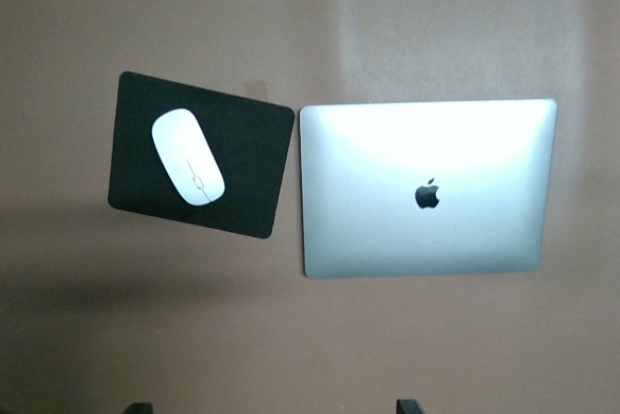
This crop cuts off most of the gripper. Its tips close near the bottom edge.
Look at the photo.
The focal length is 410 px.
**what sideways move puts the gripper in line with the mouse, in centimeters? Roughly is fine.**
left: 12

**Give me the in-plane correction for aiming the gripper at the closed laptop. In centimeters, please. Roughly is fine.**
right: 16, then up: 11

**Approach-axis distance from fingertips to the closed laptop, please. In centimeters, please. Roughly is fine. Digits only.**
35

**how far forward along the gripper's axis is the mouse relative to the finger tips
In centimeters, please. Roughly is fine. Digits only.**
32

